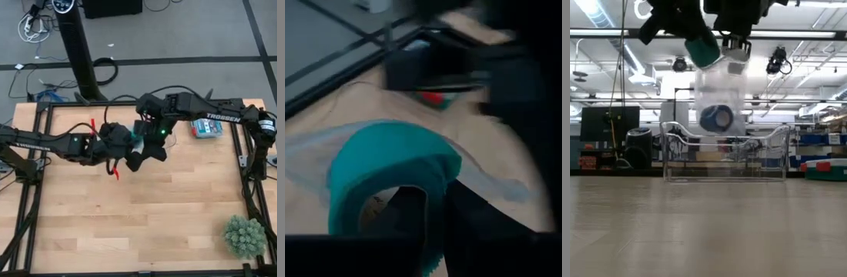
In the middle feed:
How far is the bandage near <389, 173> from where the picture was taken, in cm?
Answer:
8.4 centimeters
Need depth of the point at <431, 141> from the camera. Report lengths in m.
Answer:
0.097 meters
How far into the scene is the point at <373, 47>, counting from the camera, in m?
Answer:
1.874 meters
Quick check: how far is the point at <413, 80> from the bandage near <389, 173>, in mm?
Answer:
61 millimeters
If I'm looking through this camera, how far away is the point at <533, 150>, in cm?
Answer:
10.0 centimeters
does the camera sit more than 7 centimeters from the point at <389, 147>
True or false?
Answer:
true
